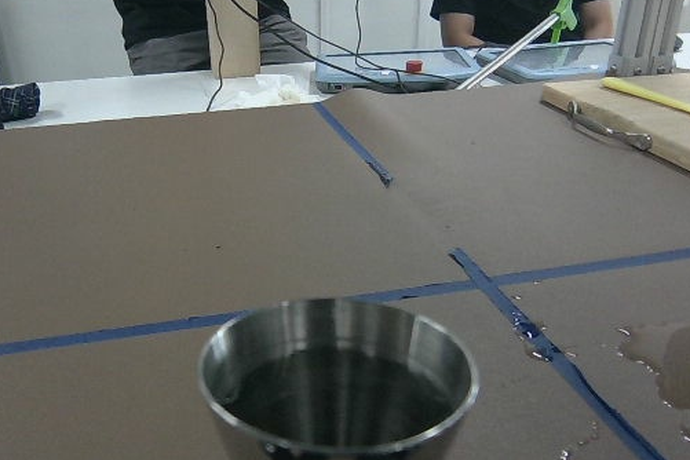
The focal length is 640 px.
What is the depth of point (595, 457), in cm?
25.1
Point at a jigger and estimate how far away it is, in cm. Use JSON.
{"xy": [338, 400], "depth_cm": 12.8}
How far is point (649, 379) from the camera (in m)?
0.290
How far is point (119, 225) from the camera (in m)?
0.458
